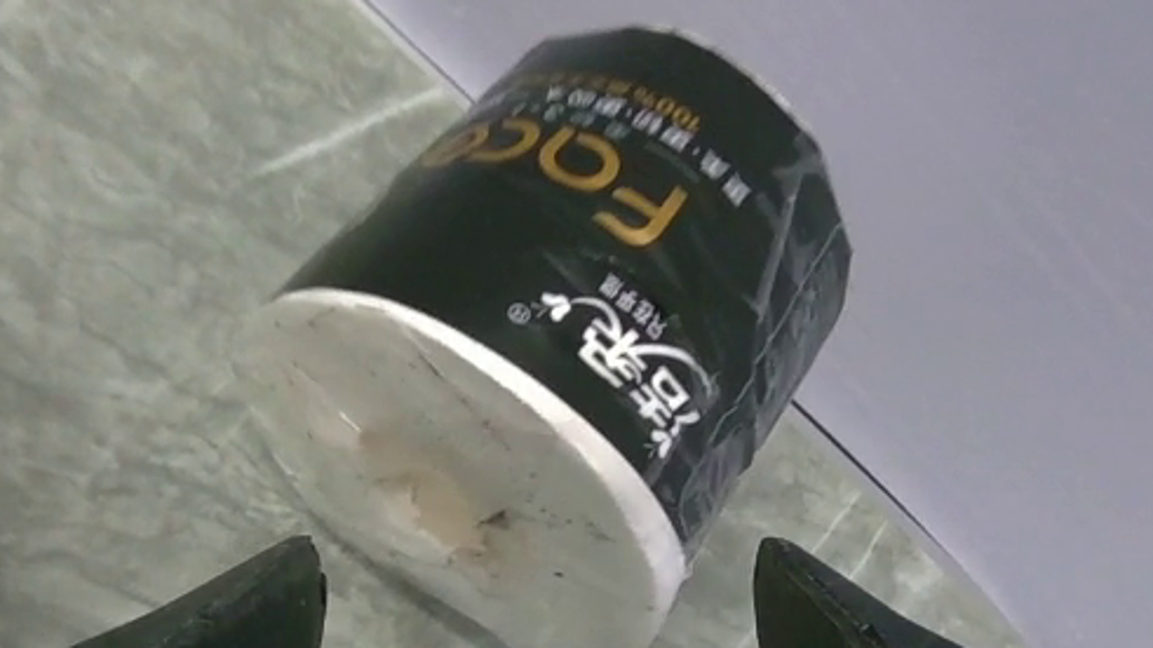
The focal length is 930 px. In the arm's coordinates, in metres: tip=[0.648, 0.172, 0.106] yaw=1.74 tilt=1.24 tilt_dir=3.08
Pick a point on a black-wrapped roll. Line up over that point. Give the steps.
Black-wrapped roll: pixel (520, 381)
Going straight down, the gripper lands at: (342, 610)
Gap right in the picture: about -0.009 m (as if seen from straight overhead; perspective puts the point's pixel right of the landing spot)
Gap up in the picture: about 0.026 m
Picture right, in the arm's axes = (cos(yaw), sin(yaw)) = (cos(1.74), sin(1.74)) = (-0.168, 0.986)
Picture up, in the arm's axes = (-sin(yaw), cos(yaw)) = (-0.986, -0.168)
Move = gap right * picture right + gap up * picture up = -0.009 * (-0.168, 0.986) + 0.026 * (-0.986, -0.168) = (-0.024, -0.013) m
New position = tip + move = (0.648, 0.172) + (-0.024, -0.013) = (0.624, 0.159) m
Length of the move = sqrt((-0.024)^2 + (-0.013)^2) = 0.027 m
Lined up to begin with (within 0.02 m)? 0.027 >= 0.02, so no
